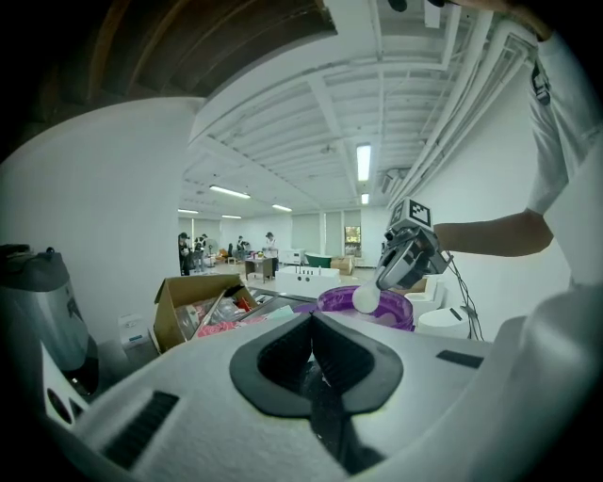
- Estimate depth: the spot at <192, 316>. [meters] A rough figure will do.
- The spot at <192, 316> has a depth from the camera of 0.58 m.
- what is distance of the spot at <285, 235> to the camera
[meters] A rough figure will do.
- In this image, the depth of the spot at <285, 235> is roughly 4.90 m.
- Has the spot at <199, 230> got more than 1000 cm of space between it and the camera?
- No.
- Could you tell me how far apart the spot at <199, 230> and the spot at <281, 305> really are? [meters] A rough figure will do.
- The direct distance between the spot at <199, 230> and the spot at <281, 305> works out to 5.27 m.
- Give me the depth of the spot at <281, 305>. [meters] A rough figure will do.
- Measured from the camera, the spot at <281, 305> is 0.55 m away.
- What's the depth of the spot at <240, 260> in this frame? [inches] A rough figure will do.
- The distance between the lens and the spot at <240, 260> is 189 in.
